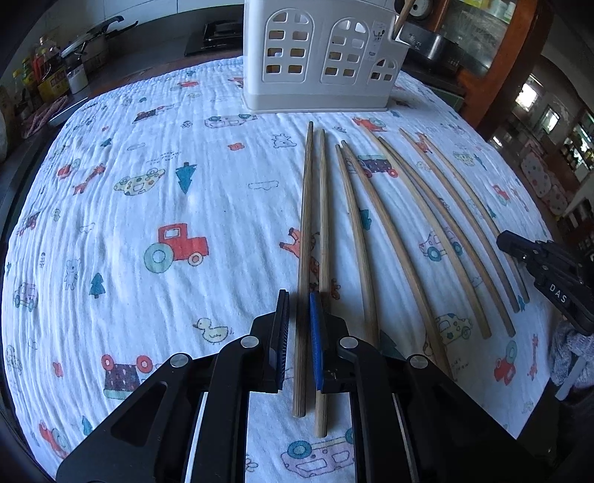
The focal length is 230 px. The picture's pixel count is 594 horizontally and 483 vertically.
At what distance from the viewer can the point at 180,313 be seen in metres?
0.11

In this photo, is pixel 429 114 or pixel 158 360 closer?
pixel 158 360

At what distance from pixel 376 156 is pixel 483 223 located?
5.43 inches

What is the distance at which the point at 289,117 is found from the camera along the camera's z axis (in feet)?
0.72

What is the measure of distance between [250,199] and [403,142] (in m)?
0.19

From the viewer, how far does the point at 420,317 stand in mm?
130

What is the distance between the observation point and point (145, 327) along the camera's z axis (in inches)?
4.12

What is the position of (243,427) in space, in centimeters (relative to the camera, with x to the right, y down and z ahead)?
(-1.5, 4.9, 4.4)

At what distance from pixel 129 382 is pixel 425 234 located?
0.757 ft

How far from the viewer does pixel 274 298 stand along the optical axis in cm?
12.7

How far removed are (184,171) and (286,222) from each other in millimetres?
96

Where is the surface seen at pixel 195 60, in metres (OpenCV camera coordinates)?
(-0.215, -0.374, 0.328)

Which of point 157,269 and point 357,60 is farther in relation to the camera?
point 357,60

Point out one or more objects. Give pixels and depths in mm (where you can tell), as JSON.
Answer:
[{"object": "patterned cloth", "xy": [149, 186], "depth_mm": 153}, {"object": "pot", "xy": [93, 41]}, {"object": "white utensil holder", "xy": [323, 56], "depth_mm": 175}]

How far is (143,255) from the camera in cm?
12.6

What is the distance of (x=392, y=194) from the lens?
0.583ft

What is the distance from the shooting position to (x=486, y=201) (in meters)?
0.21

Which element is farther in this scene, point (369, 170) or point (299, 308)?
point (369, 170)
